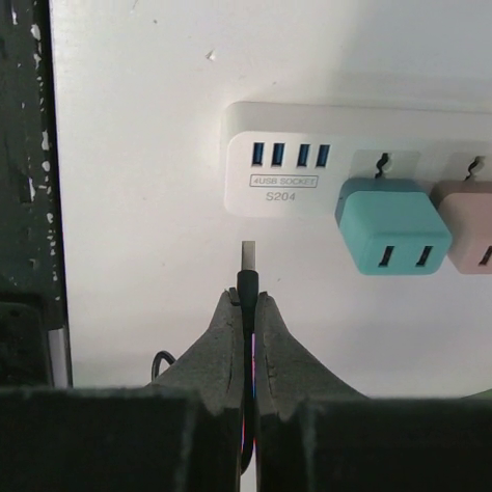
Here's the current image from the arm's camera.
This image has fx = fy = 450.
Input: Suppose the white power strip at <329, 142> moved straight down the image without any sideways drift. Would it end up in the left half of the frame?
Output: No
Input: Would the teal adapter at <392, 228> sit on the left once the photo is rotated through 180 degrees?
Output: Yes
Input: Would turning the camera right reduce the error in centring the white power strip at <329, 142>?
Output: Yes
